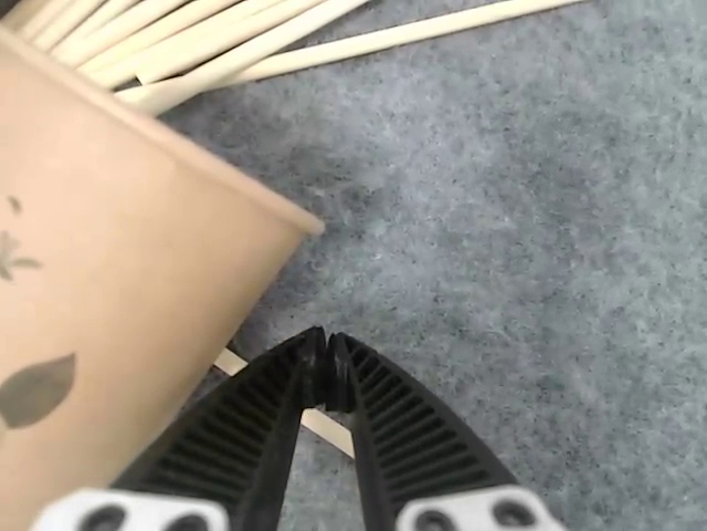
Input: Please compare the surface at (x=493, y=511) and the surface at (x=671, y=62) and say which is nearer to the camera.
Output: the surface at (x=493, y=511)
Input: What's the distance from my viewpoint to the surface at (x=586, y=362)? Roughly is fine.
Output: 160 millimeters
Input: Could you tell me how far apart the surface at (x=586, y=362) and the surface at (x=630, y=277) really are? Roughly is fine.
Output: 33 millimeters
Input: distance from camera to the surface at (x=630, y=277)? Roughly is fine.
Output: 166 millimeters
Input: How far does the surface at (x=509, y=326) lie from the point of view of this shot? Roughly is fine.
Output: 159 millimeters
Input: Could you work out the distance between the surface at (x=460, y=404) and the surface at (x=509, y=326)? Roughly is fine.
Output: 29 millimeters
